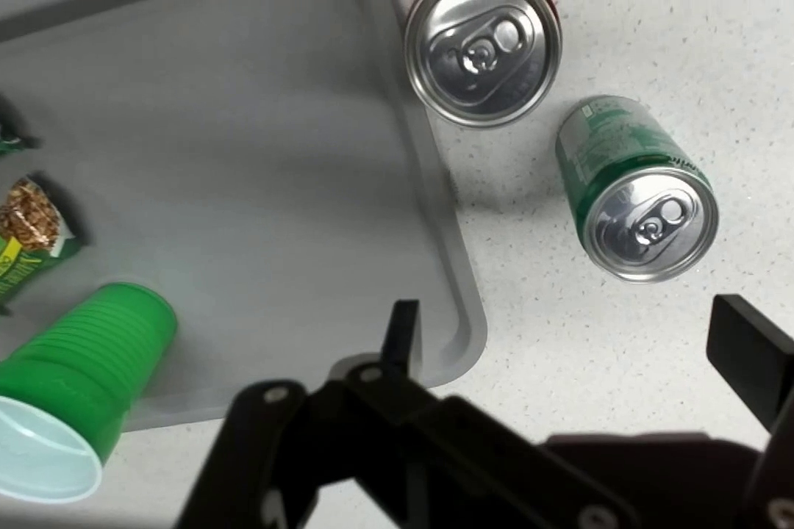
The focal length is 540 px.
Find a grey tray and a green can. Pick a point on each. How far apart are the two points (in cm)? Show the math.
Grey tray: pixel (235, 156), depth ≈ 32.1 cm
Green can: pixel (640, 195), depth ≈ 21.3 cm
Gap across the image ≈ 21.0 cm
Depth gap = 32.1 − 21.3 = 10.8 cm
Straight-line distance = √(gap across the image² + depth gap²) = √(21.0² + 10.8²) = 23.6 cm
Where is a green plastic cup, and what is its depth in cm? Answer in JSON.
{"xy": [68, 383], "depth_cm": 28.9}
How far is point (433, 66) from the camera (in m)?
0.188
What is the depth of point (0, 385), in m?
0.271
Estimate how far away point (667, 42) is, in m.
0.277
